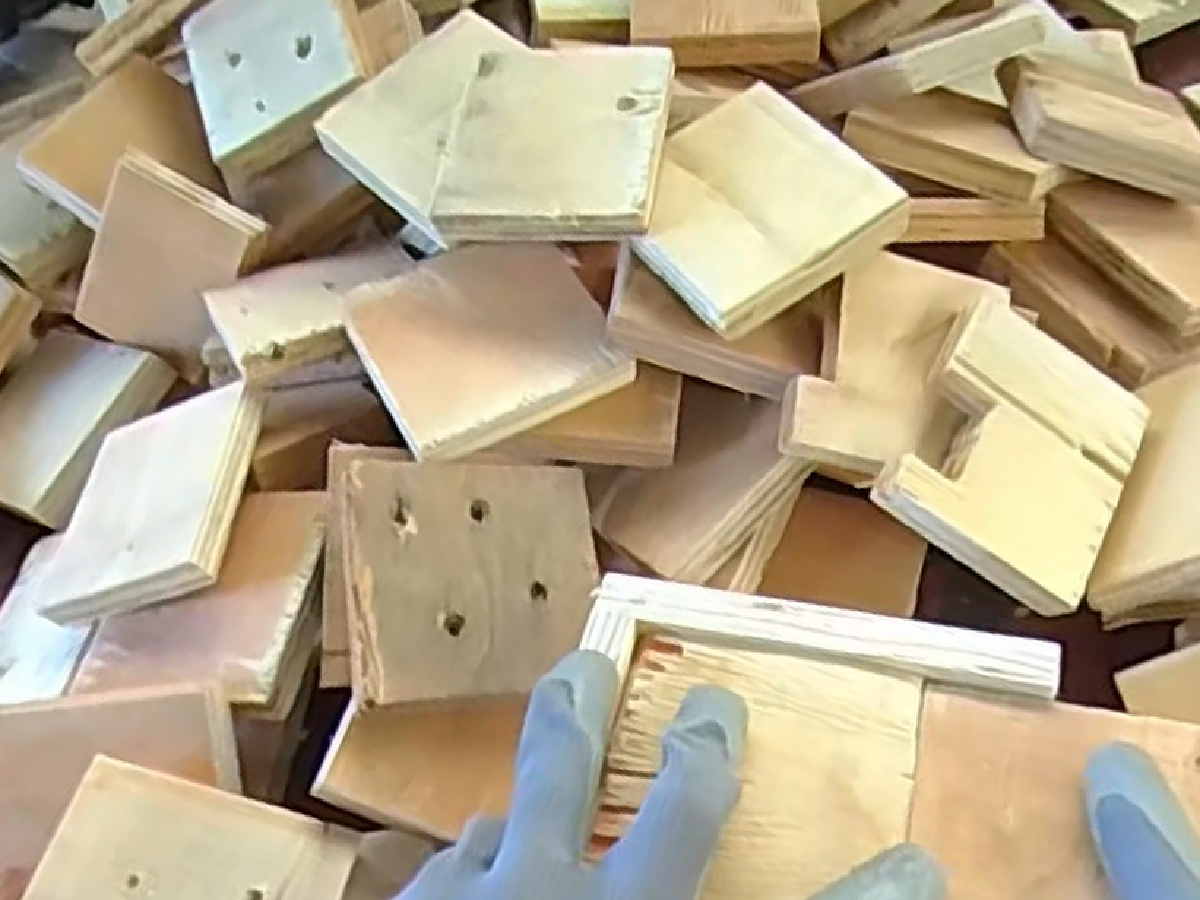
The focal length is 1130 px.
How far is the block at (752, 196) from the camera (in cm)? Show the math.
Edge pixels: (677, 295), (838, 136)
Physical size ≈ 8.8 cm
Size in pixels = √((838 - 677)² + (295 - 136)²) = 226 px
Depth = focal length × physical size / size in pixels = 1130 × 8.8 / 226 = 44.0 cm
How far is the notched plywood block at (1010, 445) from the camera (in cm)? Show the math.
Edge pixels: (1073, 350), (966, 566)
Physical size ≈ 9.0 cm
Size in pixels = √((1073 - 966)² + (566 - 350)²) = 241 px
Depth = focal length × physical size / size in pixels = 1130 × 9.0 / 241 = 42.2 cm
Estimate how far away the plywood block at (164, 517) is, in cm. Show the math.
Edge pixels: (261, 392), (44, 616)
Physical size ≈ 12.5 cm
Size in pixels = √((261 - 44)² + (616 - 392)²) = 312 px
Depth = focal length × physical size / size in pixels = 1130 × 12.5 / 312 = 45.3 cm
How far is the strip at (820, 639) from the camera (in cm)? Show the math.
Edge pixels: (585, 618), (1057, 686)
Physical size ≈ 14.8 cm
Size in pixels = √((1057 - 585)² + (686 - 618)²) = 477 px
Depth = focal length × physical size / size in pixels = 1130 × 14.8 / 477 = 35.1 cm
